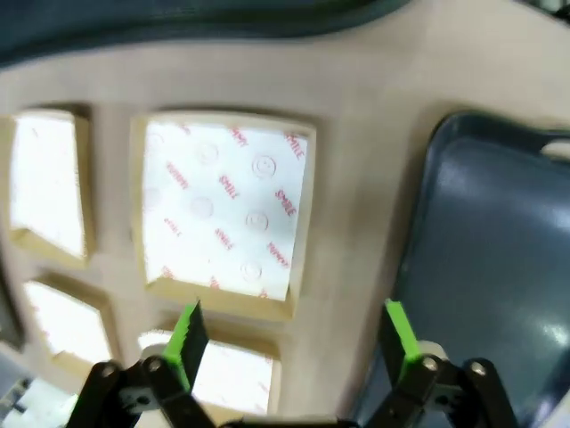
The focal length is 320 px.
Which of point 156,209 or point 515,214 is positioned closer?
point 515,214

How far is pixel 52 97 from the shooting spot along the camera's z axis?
0.777 ft

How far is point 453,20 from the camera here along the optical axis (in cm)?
17.7

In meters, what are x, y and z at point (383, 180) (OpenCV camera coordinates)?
(0.071, -0.030, 0.225)

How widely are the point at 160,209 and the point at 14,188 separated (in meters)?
0.214

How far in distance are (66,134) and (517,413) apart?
61.4 cm

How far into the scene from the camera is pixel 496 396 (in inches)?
2.81

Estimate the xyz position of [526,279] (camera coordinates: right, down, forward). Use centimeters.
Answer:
(21.5, 5.2, 22.8)

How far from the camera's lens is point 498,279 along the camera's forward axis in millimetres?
232

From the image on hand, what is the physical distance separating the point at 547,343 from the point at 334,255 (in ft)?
0.876

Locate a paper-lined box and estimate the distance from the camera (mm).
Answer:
[223, 205], 249 mm

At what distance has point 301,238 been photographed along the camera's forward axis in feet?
0.817

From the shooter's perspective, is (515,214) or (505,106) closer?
(505,106)

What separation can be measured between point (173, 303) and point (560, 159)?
0.368 m

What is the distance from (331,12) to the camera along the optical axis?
0.188 metres

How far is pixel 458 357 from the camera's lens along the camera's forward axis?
26.5 centimetres

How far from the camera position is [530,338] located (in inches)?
9.77

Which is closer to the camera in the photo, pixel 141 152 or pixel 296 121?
pixel 296 121
